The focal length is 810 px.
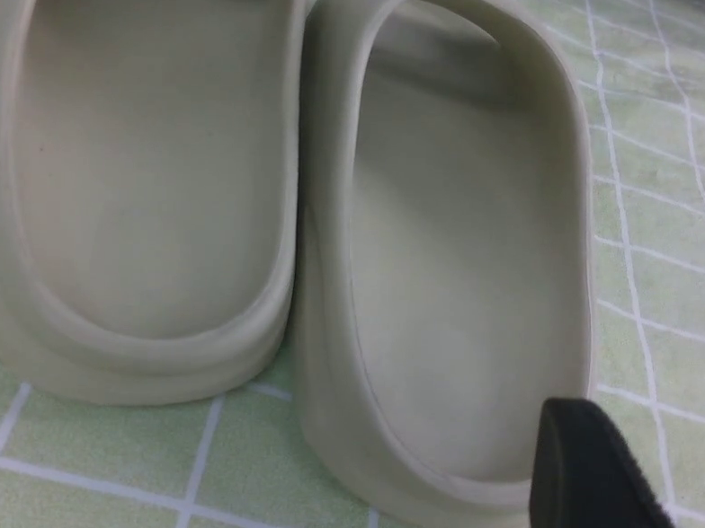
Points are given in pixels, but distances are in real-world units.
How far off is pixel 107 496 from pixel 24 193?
94mm

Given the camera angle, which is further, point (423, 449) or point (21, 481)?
point (423, 449)

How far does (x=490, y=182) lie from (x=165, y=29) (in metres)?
0.135

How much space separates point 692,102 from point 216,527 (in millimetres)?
361

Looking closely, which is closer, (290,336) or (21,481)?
(21,481)

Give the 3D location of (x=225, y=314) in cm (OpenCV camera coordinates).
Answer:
(-3.6, 1.4, 23.1)

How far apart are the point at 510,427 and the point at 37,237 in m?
0.148

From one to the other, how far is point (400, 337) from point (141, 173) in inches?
3.87

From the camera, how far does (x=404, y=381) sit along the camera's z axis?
0.240 meters

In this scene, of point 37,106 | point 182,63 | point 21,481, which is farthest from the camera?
point 182,63

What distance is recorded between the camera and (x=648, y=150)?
1.295 ft

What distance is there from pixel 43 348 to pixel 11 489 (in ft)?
0.112

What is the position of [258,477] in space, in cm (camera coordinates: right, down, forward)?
(-2.5, 5.7, 21.8)

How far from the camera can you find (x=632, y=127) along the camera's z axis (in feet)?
1.325

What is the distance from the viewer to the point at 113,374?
207mm

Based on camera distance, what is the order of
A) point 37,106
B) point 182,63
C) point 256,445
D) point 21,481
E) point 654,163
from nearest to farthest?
point 21,481
point 256,445
point 37,106
point 182,63
point 654,163

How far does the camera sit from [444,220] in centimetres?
28.5

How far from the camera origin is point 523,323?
0.265 meters

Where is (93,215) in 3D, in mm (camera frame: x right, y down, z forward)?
(-78, -15, 245)

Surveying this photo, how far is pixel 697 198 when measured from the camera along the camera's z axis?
14.99 inches

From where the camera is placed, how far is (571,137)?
282 mm

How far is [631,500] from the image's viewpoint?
90 mm

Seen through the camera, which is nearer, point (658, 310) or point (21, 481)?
point (21, 481)
